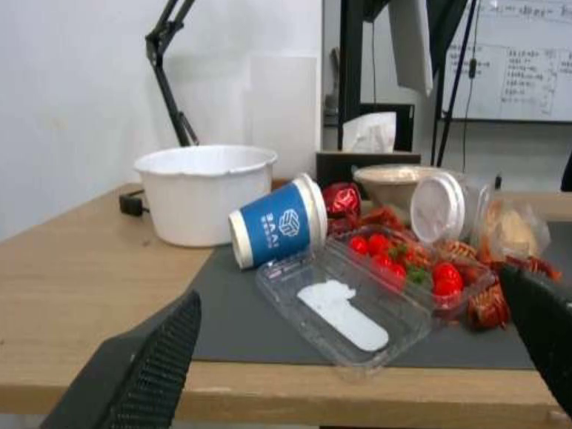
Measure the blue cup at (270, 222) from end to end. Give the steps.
Actual size ~ 12.1 cm
Edges: (231, 235), (324, 206)
Apparent size = sqrt((324 - 231)**2 + (235 - 206)**2) = 97 px
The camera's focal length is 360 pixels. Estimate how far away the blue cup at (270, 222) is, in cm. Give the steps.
Distance = focal length * actual size / apparent size = 360 * 12.1 / 97 = 44.9 cm
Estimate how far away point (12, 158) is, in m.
0.867
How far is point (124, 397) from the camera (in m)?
0.076
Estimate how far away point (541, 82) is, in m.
2.481
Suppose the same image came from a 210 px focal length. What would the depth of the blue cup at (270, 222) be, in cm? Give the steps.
Distance = focal length * actual size / apparent size = 210 * 12.1 / 97 = 26.2 cm
